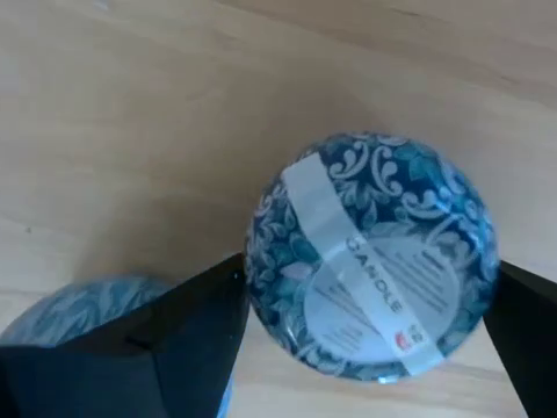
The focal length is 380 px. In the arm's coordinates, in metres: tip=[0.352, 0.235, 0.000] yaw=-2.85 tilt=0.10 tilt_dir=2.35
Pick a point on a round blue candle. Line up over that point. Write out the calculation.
Round blue candle: pixel (368, 251)
Going straight down, the gripper lands at: (368, 271)
Gap right in the image ≈ -0.004 m
Gap up in the image ≈ 0.023 m
Image right, in the arm's axes = (cos(yaw), sin(yaw)) = (cos(-2.85), sin(-2.85)) = (-0.958, -0.287)
Image up, in the arm's axes = (-sin(yaw), cos(yaw)) = (0.287, -0.958)
Move = gap right × image right + gap up × image up = -0.004 × (-0.958, -0.287) + 0.023 × (0.287, -0.958) = (0.010, -0.021) m
Target = tip + move = (0.352, 0.235) + (0.010, -0.021) = (0.362, 0.214) m
Length of the move = √(0.010² + (-0.021)²) = 0.023 m
Lined up already (within 0.02 m)? 0.023 ≥ 0.02, so no
